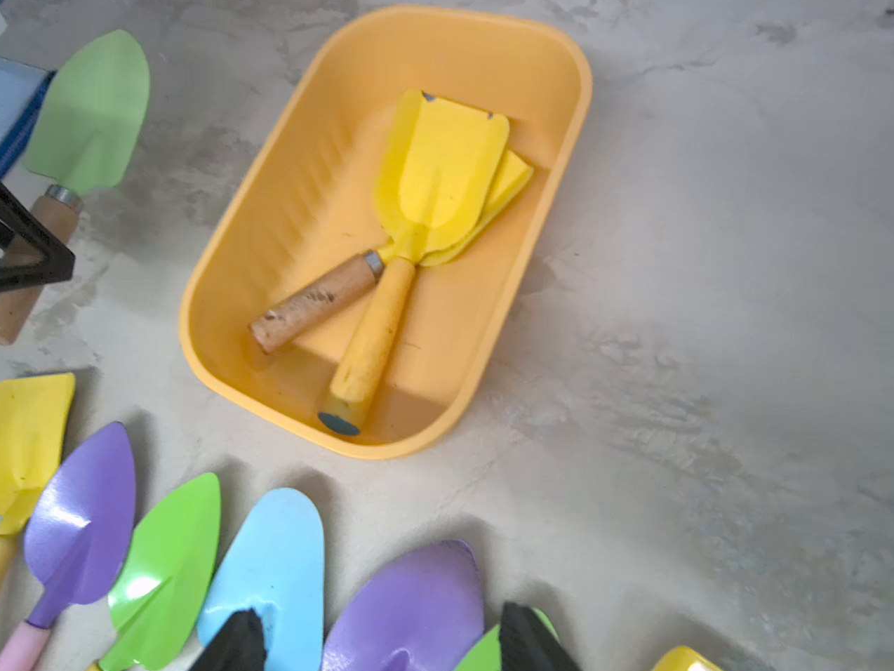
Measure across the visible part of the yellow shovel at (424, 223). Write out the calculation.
Actual span ≈ 16.9 cm
Edges: (382, 376), (458, 104)
Span in the image = √((458 − 382)² + (376 − 104)²) = 282 px
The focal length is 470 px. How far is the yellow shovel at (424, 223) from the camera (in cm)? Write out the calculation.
Distance = focal length × actual span ÷ span in the image = 470 × 16.9 ÷ 282 = 28.2 cm
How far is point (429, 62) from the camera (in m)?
0.306
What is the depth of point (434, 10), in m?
0.287
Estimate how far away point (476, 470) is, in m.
0.263
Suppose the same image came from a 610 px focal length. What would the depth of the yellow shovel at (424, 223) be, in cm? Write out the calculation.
Distance = focal length × actual span ÷ span in the image = 610 × 16.9 ÷ 282 = 36.6 cm
